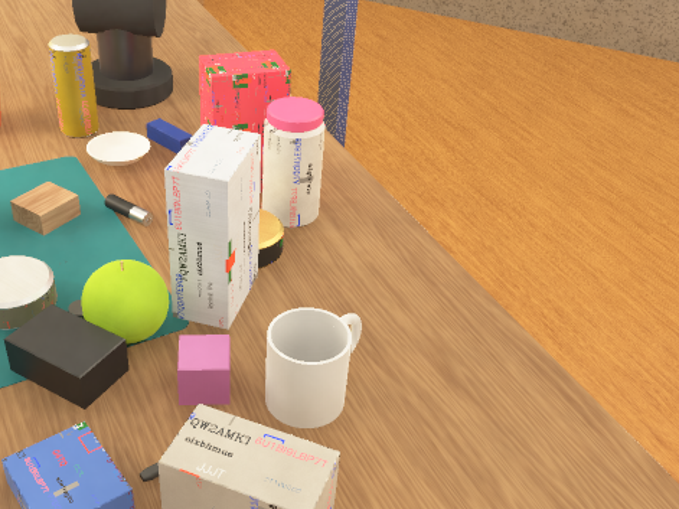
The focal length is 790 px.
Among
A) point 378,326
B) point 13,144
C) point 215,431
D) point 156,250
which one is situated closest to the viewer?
point 215,431

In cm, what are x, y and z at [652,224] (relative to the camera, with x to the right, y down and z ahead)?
(97.4, -9.4, 252.1)

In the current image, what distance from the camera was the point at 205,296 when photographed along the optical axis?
78.0 centimetres

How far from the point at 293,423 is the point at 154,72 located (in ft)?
2.328

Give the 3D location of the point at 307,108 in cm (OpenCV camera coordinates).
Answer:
(-3.6, -16.5, 89.8)

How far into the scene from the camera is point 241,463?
575 millimetres

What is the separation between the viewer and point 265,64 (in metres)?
0.940

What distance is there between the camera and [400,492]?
0.657m

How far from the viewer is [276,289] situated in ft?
2.822

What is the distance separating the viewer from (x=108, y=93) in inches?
45.66

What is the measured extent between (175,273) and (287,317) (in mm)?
135

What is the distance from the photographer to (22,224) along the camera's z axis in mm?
917

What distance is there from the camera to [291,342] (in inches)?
28.87

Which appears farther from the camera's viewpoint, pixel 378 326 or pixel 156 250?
pixel 156 250

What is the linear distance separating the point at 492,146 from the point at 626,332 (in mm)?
1001

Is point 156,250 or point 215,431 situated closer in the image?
point 215,431

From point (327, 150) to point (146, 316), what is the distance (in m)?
0.470
